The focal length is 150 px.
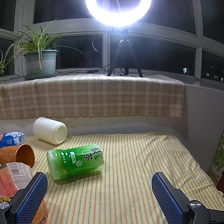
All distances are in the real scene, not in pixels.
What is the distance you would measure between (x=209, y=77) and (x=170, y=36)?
0.588 meters

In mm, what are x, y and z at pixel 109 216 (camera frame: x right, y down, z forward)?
(-1, 174, 211)

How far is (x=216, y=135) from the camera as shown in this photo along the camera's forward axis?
60.2 centimetres

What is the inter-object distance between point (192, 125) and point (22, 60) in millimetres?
1265

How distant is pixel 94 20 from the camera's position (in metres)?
1.054

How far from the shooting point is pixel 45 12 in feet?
3.266

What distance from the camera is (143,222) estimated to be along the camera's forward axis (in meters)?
0.197

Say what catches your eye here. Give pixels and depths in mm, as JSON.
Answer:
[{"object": "white cup", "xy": [50, 130], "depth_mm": 412}, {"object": "red cup", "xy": [9, 183], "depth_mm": 169}, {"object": "green cup", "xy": [75, 162], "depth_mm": 287}]

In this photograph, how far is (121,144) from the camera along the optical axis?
1.471ft

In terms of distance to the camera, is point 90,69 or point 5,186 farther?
point 90,69

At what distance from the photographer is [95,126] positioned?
1.705ft

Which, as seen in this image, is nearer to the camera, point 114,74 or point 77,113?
point 77,113

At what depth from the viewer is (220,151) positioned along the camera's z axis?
59.6cm

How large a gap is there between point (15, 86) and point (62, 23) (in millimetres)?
855

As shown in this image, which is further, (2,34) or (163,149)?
(2,34)

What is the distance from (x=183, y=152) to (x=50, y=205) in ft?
1.250

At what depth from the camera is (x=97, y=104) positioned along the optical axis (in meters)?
0.497

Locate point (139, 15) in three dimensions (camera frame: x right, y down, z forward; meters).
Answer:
(0.109, -0.368, 0.481)
